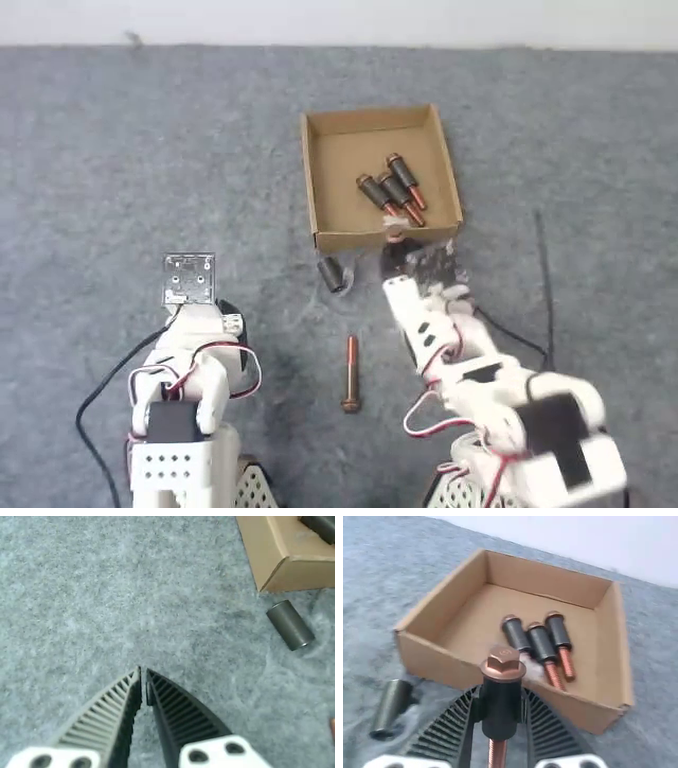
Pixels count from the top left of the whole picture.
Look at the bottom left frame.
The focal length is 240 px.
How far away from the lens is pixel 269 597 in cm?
17.0

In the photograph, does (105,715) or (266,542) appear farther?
(266,542)

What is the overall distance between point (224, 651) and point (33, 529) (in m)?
0.18

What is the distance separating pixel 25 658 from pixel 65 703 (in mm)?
43

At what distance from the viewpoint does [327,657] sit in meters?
0.16

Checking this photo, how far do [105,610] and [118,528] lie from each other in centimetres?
7.1

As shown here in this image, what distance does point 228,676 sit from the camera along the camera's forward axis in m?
0.15

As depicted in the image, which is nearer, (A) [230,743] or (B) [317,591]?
(A) [230,743]

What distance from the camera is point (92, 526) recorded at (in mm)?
191

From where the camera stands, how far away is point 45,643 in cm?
16.4

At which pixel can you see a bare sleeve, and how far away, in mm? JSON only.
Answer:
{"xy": [291, 625], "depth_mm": 157}

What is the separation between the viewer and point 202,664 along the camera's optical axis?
0.511 feet

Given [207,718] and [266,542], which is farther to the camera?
[266,542]

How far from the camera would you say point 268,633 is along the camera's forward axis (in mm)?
161

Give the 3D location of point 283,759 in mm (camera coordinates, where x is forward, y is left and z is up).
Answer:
(138, -68, -67)

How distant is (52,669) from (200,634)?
102 mm

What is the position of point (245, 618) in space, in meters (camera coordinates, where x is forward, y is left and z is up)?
(0.165, -0.055, 0.018)

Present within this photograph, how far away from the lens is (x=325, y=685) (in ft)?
0.49
